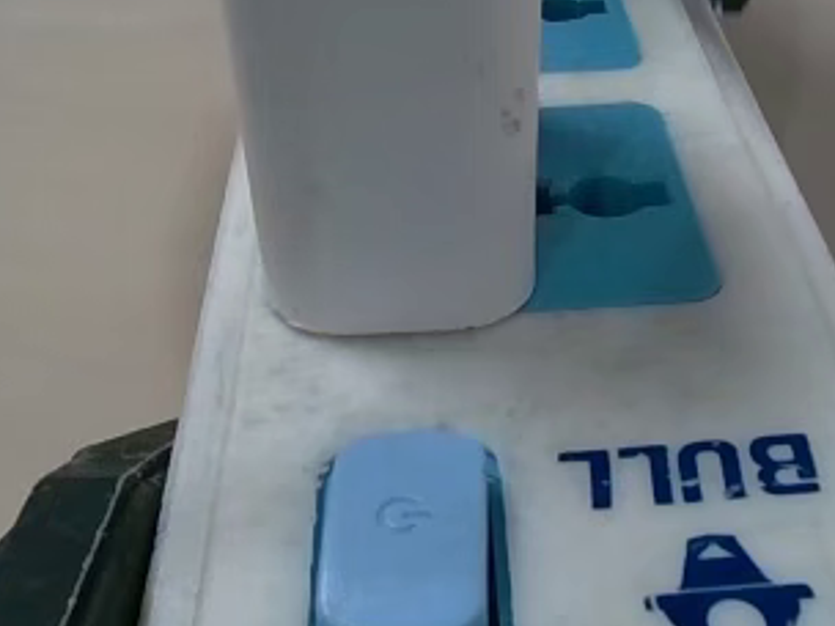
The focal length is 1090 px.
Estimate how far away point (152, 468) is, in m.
0.09
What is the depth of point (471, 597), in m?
0.07
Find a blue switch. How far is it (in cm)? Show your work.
Pixel: (399, 553)
Edge pixels: (320, 557), (487, 552)
Size in pixels = sqrt((487 - 320)^2 + (557 - 552)^2) = 167 px
True size ≈ 1.1 cm
Distance from the camera = focal length * true size / size in pixels = 1090 * 1.1 / 167 = 7.2 cm
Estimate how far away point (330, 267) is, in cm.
8.4
